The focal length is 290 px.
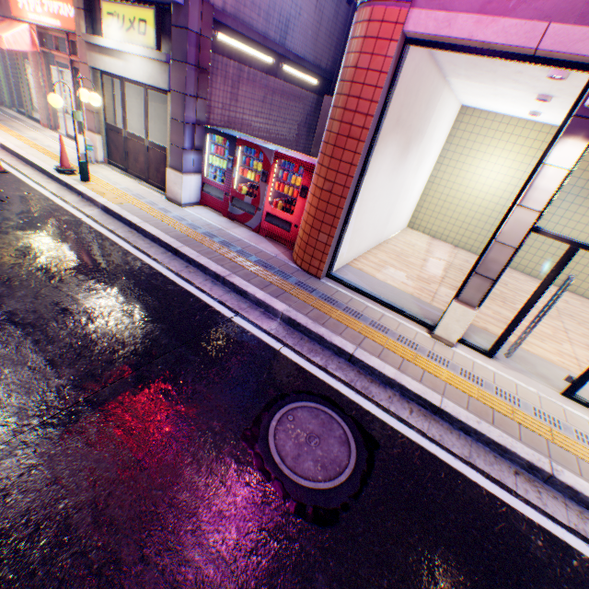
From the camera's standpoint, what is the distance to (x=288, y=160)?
660cm

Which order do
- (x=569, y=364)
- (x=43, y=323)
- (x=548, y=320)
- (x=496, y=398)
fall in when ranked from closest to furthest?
(x=43, y=323) → (x=496, y=398) → (x=569, y=364) → (x=548, y=320)

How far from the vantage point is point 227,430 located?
329cm

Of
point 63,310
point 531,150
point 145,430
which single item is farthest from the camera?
point 531,150

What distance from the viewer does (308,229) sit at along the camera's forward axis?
246 inches

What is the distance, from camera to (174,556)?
2.32 meters

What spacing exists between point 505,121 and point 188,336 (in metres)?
11.7

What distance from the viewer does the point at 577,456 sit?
392cm

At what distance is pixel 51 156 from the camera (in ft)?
29.8

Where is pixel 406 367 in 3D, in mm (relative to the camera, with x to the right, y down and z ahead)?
(1755, 1148, 4621)

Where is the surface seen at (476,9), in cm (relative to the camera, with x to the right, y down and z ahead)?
(236, -370, 383)

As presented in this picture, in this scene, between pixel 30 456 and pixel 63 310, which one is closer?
pixel 30 456

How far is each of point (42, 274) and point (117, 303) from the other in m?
1.37

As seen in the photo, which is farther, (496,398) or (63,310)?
(496,398)

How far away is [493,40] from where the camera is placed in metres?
3.83

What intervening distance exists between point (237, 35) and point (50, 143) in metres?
7.85

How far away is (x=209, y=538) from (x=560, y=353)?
7.42 meters

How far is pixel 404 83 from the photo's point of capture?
527 cm

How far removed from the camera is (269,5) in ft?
25.1

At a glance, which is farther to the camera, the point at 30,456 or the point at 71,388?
the point at 71,388

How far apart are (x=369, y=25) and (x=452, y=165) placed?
774cm

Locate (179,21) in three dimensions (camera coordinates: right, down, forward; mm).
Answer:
(-2465, -5824, 6285)

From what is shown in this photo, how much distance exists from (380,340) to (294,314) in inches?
61.0
